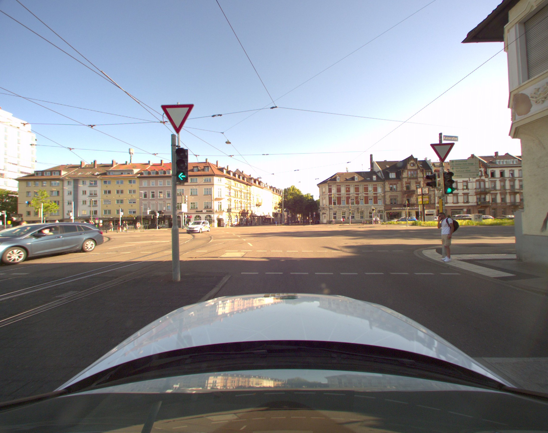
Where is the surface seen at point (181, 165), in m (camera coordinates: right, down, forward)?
(-2.26, -1.17, 4.82)

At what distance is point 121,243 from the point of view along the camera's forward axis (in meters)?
13.6

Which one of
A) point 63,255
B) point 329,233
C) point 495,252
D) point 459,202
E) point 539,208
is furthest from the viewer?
point 459,202

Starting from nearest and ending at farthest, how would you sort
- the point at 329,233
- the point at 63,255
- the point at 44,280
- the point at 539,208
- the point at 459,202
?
the point at 44,280
the point at 539,208
the point at 63,255
the point at 329,233
the point at 459,202

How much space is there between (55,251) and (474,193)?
7857cm

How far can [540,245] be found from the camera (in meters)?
5.72

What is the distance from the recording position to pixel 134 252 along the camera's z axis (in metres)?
9.76

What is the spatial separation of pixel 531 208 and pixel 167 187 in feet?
210

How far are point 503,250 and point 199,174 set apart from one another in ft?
193

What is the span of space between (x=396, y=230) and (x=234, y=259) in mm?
19693

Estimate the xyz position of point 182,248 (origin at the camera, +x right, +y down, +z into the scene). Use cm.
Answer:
(-483, 168, 1045)

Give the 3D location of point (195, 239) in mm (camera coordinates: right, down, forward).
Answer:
(-6359, 1820, 15853)

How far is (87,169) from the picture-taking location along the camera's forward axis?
61291mm

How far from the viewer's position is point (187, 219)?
200 ft

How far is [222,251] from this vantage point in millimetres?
9186

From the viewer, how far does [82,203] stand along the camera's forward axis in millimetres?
57962

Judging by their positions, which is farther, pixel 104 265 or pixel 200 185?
pixel 200 185

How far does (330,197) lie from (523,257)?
5097cm

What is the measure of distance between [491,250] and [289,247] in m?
8.42

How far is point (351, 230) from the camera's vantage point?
2185 centimetres

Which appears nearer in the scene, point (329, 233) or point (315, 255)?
point (315, 255)

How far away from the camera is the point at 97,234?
10617mm
